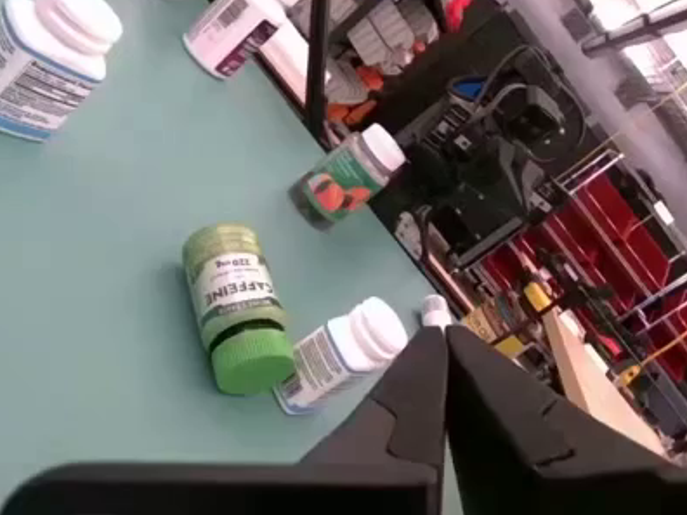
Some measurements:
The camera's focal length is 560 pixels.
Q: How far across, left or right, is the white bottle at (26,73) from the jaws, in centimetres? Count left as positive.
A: 19.0
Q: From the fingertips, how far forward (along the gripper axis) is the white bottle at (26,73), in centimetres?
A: 19.6
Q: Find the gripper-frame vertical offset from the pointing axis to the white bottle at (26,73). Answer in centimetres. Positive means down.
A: -4.2
